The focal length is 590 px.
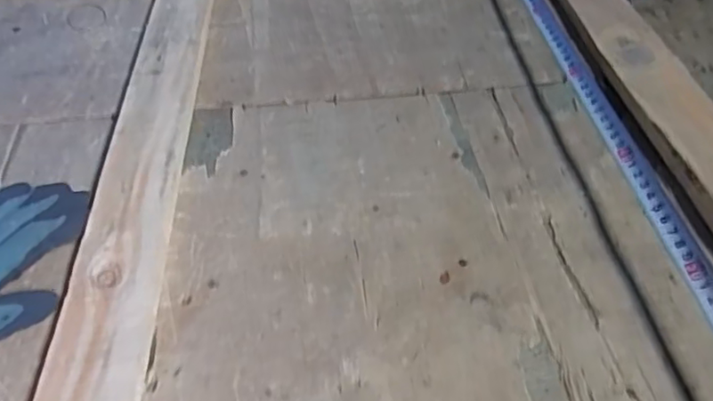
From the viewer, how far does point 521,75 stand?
55.0 cm

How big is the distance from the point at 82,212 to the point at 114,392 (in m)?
0.143

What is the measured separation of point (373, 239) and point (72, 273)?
20.6cm

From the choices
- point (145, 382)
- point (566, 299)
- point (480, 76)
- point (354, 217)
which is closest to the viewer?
point (145, 382)

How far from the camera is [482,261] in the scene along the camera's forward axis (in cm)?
41.4

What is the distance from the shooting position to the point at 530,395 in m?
0.356

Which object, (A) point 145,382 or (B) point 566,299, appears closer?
(A) point 145,382

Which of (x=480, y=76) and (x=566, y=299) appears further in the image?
(x=480, y=76)

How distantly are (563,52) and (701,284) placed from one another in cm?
23.6

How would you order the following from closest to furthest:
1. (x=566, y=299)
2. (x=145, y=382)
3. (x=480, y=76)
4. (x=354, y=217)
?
(x=145, y=382)
(x=566, y=299)
(x=354, y=217)
(x=480, y=76)

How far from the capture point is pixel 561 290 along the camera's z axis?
0.400m

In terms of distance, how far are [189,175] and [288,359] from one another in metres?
0.173

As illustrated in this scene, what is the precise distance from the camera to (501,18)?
0.603 m

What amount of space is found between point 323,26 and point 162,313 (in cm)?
33.7

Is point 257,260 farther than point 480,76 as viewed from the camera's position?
No

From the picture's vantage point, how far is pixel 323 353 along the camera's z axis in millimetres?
368

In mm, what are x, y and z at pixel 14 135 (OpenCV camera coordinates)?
(-294, -56, 487)

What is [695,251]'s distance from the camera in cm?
37.8

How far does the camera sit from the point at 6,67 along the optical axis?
0.547m

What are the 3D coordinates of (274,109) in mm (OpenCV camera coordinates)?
(-73, -81, 515)

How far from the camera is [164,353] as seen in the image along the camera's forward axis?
369 millimetres

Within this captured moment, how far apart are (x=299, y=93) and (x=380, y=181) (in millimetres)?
128

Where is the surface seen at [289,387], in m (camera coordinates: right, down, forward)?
(-0.040, 0.110, 0.355)
